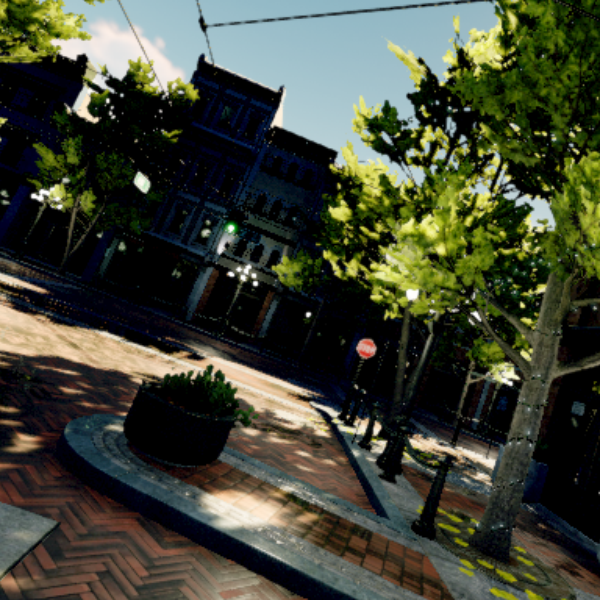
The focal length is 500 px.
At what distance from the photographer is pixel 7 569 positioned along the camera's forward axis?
3064mm

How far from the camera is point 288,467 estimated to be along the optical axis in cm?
713

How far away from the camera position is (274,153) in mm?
29255

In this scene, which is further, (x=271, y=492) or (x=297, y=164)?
(x=297, y=164)

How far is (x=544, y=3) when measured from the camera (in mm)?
4799

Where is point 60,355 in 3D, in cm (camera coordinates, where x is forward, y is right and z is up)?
(879, -387, -84)

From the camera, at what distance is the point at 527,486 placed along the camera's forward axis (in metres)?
10.3

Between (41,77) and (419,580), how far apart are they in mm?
32447

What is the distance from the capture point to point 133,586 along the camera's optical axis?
3.33 m

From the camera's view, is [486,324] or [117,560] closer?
[117,560]

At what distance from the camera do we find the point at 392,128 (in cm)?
1112

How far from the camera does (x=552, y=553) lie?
7245 mm

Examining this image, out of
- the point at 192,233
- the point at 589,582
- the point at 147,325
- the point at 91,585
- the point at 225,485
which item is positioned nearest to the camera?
the point at 91,585

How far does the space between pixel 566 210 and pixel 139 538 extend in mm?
4773

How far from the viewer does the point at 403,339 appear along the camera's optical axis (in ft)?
39.1

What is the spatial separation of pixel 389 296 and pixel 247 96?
21.6 meters

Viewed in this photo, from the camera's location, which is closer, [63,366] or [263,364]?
[63,366]

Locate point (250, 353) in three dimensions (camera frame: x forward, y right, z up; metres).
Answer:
(23.50, -2.10, -2.32)

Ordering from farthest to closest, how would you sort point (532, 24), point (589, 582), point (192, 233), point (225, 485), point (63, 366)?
point (192, 233)
point (63, 366)
point (589, 582)
point (532, 24)
point (225, 485)

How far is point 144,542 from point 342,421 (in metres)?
8.82

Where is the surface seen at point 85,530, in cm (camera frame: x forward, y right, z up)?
(376, -143, -154)

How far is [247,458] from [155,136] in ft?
71.3

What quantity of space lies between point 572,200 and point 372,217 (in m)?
7.02
